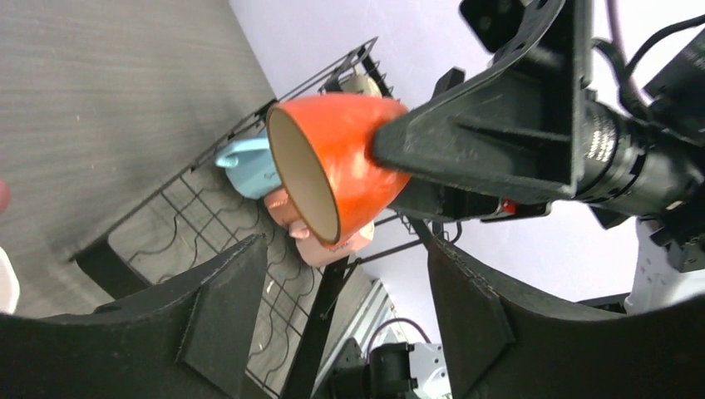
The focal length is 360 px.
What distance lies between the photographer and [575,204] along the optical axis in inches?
25.93

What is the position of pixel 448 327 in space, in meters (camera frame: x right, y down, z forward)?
(0.032, 0.041, 0.119)

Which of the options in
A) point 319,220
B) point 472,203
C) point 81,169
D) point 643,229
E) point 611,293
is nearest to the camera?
point 319,220

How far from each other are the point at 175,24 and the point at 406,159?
60.0 cm

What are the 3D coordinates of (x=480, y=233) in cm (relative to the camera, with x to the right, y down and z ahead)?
(26.2, 6.6, 73.4)

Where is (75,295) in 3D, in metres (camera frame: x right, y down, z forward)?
(-0.249, 0.084, 0.319)

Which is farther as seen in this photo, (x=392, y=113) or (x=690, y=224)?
(x=690, y=224)

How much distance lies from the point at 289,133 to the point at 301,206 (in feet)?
0.12

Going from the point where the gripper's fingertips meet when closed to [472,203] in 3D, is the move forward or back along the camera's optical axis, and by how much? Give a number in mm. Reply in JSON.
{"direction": "forward", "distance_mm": 52}

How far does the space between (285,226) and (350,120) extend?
44.4 cm

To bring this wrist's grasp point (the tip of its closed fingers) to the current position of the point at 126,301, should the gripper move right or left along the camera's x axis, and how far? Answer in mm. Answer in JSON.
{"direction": "left", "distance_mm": 50}

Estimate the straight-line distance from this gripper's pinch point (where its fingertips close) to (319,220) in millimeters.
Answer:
17

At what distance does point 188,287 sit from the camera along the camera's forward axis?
90 mm

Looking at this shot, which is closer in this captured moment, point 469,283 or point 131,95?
point 469,283

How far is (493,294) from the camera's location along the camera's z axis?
3.33 inches

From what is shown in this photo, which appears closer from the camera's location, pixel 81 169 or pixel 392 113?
pixel 392 113

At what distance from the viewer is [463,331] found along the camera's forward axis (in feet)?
0.34

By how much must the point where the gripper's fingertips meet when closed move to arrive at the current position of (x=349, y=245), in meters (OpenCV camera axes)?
(-0.002, 0.050, 0.408)

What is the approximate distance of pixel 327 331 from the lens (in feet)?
1.63

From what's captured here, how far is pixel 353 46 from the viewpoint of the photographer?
2.379 feet

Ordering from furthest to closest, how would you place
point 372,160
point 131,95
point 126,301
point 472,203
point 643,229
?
point 131,95 → point 643,229 → point 472,203 → point 372,160 → point 126,301

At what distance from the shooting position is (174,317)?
0.244 feet

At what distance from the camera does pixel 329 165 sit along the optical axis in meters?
0.13

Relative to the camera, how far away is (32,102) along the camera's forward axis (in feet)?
1.15

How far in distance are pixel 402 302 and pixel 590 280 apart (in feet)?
1.27

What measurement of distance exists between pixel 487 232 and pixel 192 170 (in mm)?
564

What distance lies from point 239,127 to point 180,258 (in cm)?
25.6
